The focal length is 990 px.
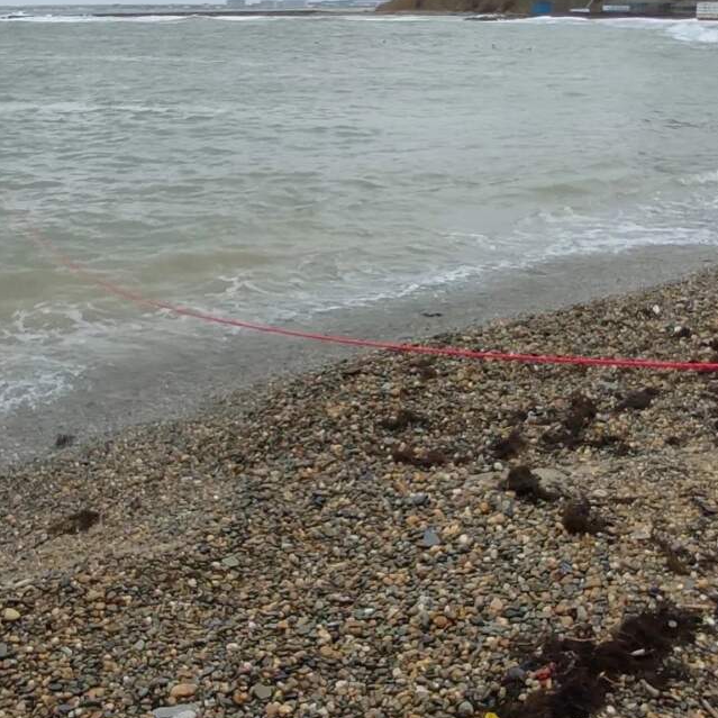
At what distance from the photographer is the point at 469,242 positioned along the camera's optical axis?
46.3 ft

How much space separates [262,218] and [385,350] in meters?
7.32

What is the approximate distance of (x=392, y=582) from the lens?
15.6 ft

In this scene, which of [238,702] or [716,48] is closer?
[238,702]

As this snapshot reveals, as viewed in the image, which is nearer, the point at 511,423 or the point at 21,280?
the point at 511,423

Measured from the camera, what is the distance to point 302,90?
4069 cm

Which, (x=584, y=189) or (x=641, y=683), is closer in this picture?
(x=641, y=683)

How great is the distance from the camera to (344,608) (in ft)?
14.9

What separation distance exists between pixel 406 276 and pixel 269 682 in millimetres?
8697

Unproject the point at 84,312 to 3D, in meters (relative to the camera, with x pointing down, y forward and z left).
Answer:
(-0.52, 11.10, 3.07)

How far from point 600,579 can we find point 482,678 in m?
0.97

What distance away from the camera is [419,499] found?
5.67 meters

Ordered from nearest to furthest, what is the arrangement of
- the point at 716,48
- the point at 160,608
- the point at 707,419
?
the point at 160,608, the point at 707,419, the point at 716,48

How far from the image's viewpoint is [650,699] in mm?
3809

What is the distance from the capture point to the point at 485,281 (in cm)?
1200

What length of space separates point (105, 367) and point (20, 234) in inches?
253

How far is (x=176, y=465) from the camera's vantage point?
268 inches

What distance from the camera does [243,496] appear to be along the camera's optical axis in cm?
605

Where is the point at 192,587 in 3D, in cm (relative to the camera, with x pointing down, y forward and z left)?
(111, 490, 81)

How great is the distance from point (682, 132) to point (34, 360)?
20.2 metres

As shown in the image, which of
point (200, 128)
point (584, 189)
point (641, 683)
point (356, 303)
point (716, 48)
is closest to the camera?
point (641, 683)

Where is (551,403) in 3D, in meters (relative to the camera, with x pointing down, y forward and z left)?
(0.33, 7.39, -1.43)

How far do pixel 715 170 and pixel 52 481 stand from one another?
1658 cm
